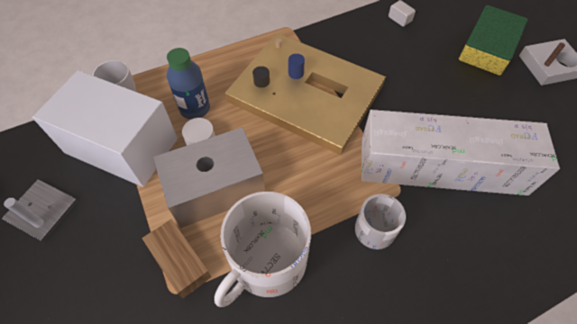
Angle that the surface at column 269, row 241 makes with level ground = 0°
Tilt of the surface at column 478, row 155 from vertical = 90°
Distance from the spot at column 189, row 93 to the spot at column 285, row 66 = 16.6 cm
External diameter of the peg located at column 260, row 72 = 2.6 cm
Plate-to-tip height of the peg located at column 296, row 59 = 3.1 cm
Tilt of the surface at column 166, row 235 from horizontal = 0°
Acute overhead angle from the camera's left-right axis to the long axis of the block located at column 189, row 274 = 51°
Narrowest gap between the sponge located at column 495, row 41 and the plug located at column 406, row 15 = 10.2 cm
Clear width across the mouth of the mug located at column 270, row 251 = 8.8 cm
